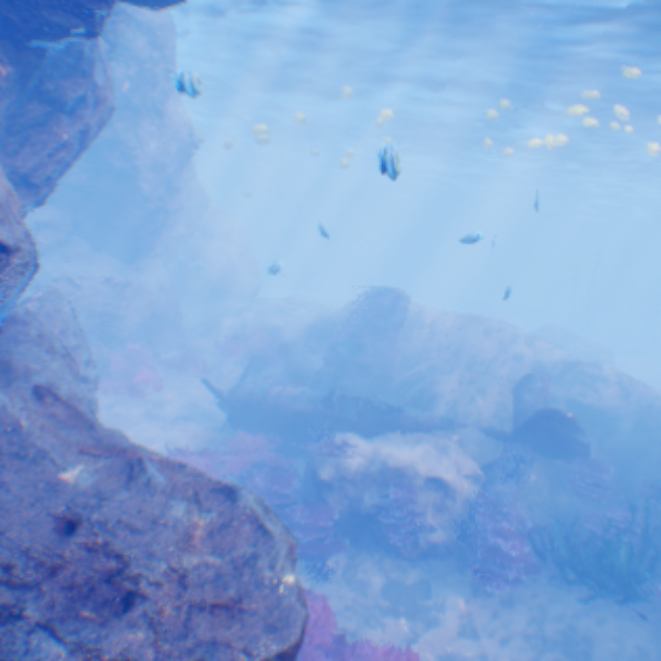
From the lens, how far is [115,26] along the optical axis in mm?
17696

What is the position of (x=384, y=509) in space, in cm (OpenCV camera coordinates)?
(133, 391, 1521)

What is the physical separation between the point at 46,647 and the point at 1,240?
169 inches

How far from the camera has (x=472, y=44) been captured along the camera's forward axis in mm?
21588

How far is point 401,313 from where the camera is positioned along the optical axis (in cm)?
2382

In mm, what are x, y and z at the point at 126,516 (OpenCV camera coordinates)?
(-1792, 1665, 6760)

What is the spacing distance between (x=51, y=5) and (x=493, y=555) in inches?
484

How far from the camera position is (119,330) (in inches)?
995

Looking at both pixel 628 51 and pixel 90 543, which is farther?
pixel 628 51

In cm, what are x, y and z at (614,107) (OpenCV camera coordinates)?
(1126, -886, 2429)

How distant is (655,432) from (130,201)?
19.9 metres

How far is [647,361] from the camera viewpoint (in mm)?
43408

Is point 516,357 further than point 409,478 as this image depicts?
Yes

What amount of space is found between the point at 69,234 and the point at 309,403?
11961mm

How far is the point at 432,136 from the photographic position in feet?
134

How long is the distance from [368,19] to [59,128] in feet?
40.9

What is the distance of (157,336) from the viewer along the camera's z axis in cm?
2770

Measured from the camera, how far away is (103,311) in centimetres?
2463

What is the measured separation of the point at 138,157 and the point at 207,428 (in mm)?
10164

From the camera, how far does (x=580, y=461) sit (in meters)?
16.7

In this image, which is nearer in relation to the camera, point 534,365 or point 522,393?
point 522,393

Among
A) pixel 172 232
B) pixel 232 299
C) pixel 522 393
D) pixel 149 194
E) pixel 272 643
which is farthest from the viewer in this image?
pixel 232 299

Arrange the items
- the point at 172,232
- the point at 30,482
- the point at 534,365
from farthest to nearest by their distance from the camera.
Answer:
the point at 172,232 → the point at 534,365 → the point at 30,482
